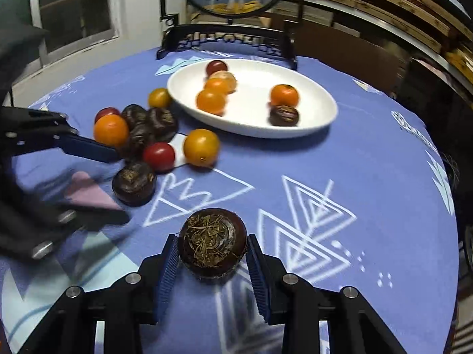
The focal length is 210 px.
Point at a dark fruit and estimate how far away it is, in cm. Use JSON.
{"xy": [133, 184], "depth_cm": 16.2}
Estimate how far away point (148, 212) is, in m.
0.171
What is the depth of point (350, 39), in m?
0.712
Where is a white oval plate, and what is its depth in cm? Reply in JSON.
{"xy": [245, 115], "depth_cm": 26.2}
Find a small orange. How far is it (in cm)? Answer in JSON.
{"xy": [283, 94], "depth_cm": 25.1}
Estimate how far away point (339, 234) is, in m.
0.156
